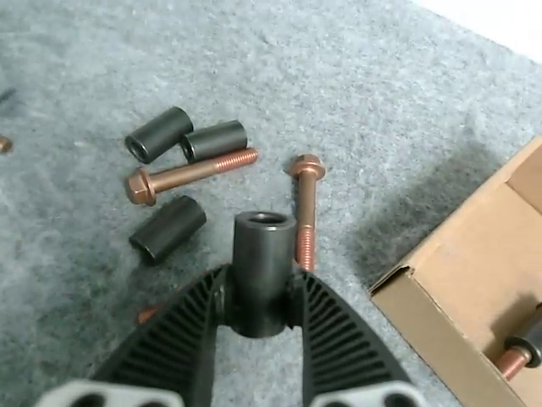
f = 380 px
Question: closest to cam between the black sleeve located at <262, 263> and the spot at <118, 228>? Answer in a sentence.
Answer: Looking at the black sleeve located at <262, 263> and the spot at <118, 228>, what sits nearer the lens is the black sleeve located at <262, 263>.

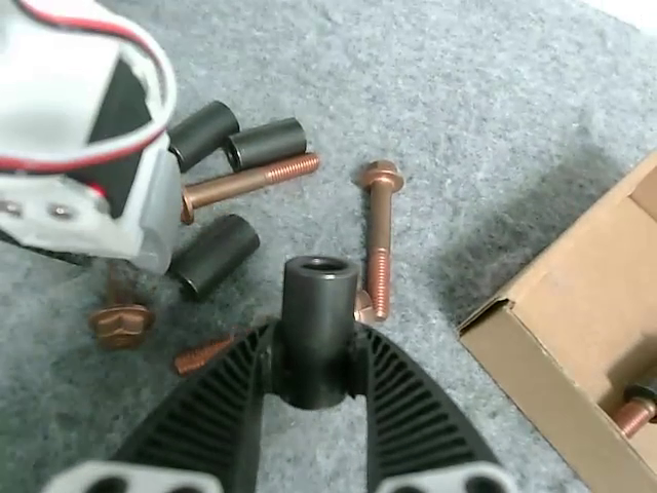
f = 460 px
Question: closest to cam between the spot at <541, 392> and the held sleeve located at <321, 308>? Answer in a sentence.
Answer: Looking at the spot at <541, 392> and the held sleeve located at <321, 308>, what sits nearer the lens is the held sleeve located at <321, 308>.

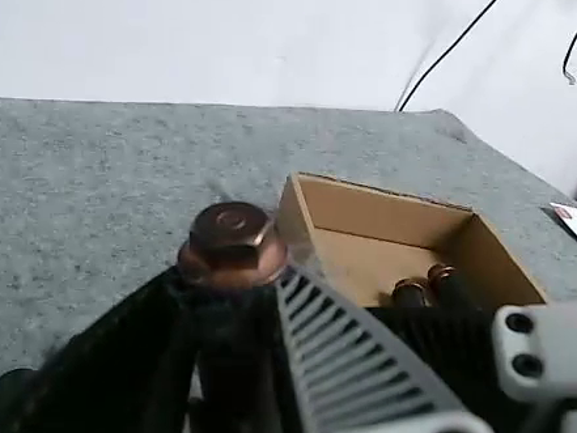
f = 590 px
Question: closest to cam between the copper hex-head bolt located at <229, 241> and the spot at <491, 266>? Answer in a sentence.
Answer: Looking at the copper hex-head bolt located at <229, 241> and the spot at <491, 266>, what sits nearer the lens is the copper hex-head bolt located at <229, 241>.

